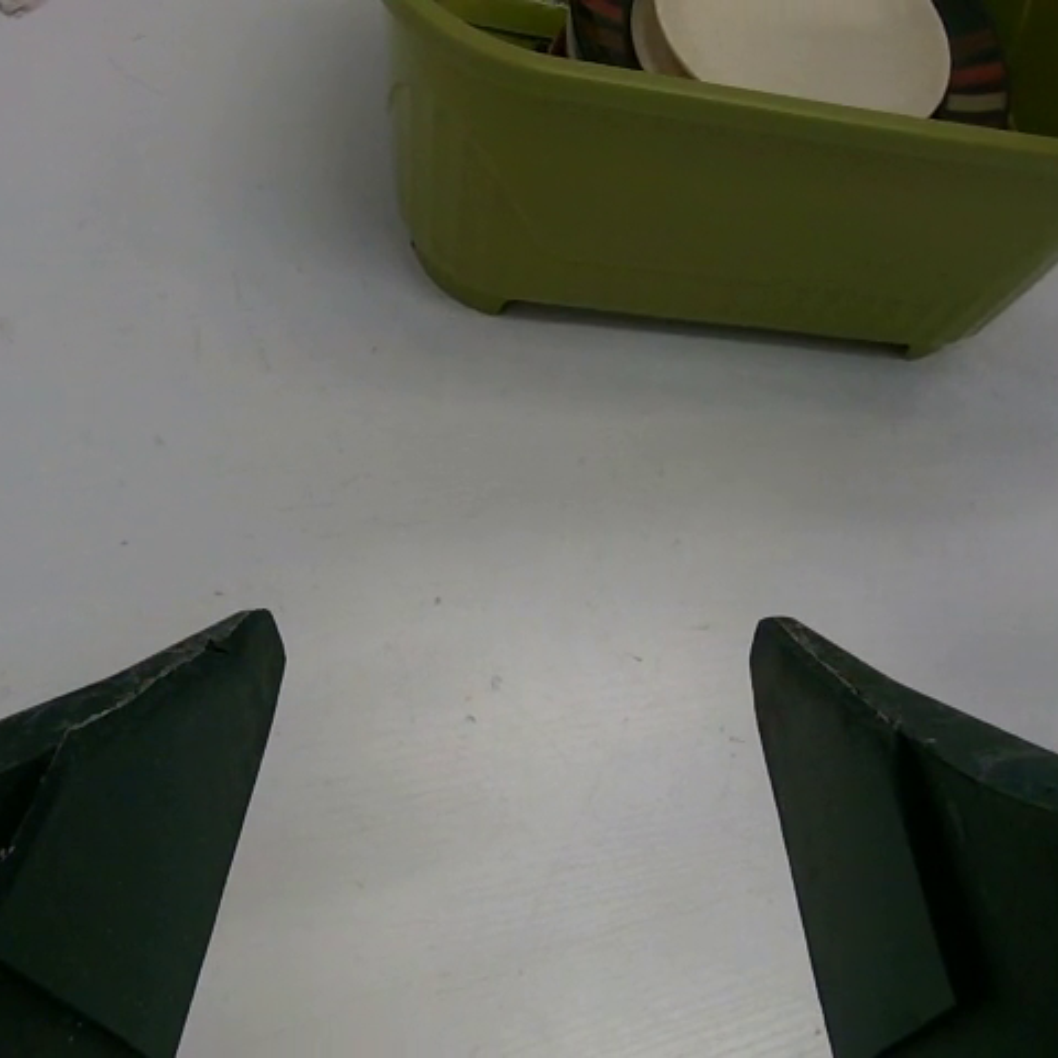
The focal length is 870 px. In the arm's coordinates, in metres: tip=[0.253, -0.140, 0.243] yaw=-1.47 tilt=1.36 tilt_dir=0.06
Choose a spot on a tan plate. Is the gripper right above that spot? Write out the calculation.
Tan plate: at (856, 54)
Going straight down, the gripper lands at: (415, 831)
Gap right in the image ≈ 0.188 m
Gap up in the image ≈ 0.370 m
Image right, in the arm's axes = (cos(yaw), sin(yaw)) = (cos(-1.47), sin(-1.47)) = (0.101, -0.995)
Image up, in the arm's axes = (-sin(yaw), cos(yaw)) = (0.995, 0.101)
Move = gap right × image right + gap up × image up = 0.188 × (0.101, -0.995) + 0.370 × (0.995, 0.101) = (0.387, -0.150) m
Goal = tip + move = (0.253, -0.140) + (0.387, -0.150) = (0.640, -0.290) m
Distance to move = √(0.387² + (-0.150)²) = 0.415 m
Lined up (within 0.02 m)? 0.415 ≥ 0.02, so no
